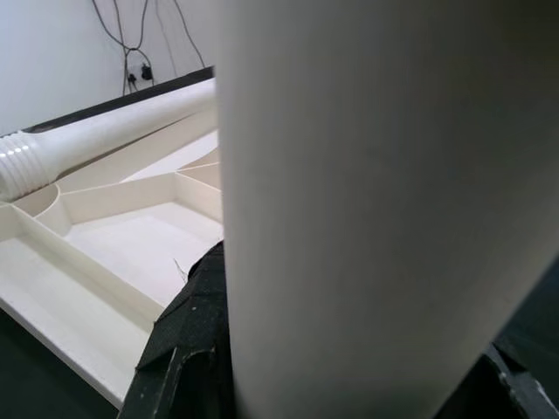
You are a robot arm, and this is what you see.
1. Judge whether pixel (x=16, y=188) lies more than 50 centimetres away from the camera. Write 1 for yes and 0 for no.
0
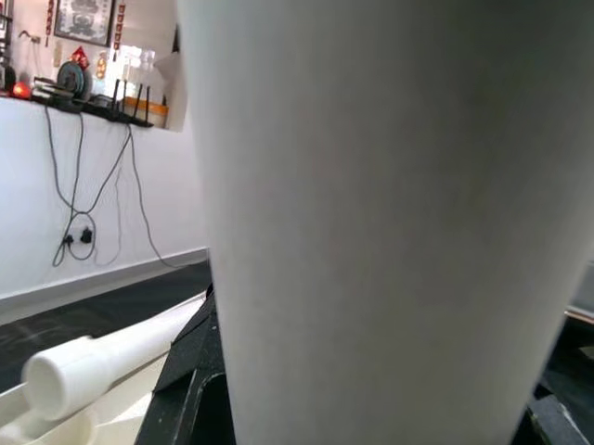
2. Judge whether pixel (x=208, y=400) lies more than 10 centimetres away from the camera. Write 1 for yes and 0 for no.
0
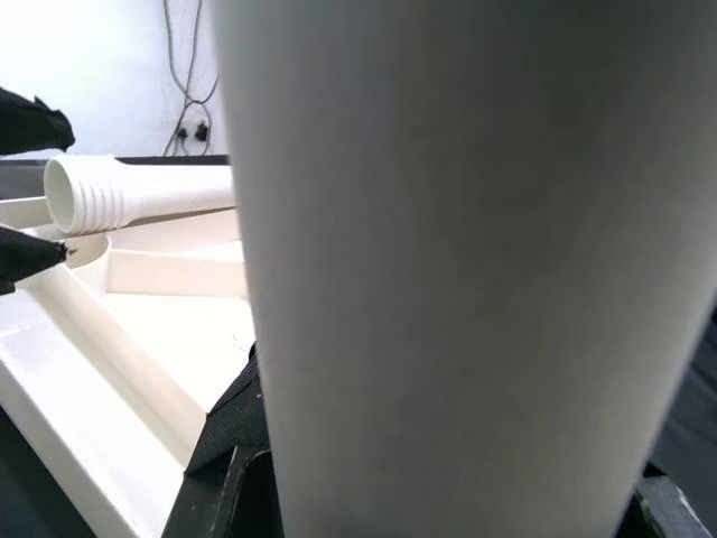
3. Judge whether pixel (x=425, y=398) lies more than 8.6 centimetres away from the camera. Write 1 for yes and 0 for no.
0
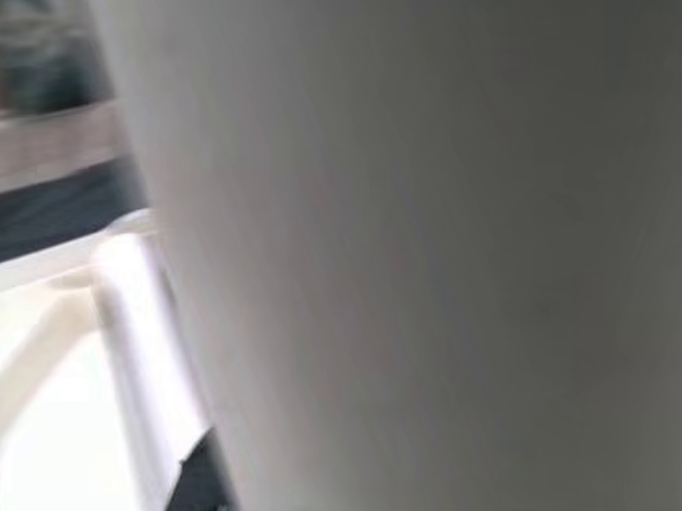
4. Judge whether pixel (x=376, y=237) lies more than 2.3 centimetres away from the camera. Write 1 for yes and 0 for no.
1
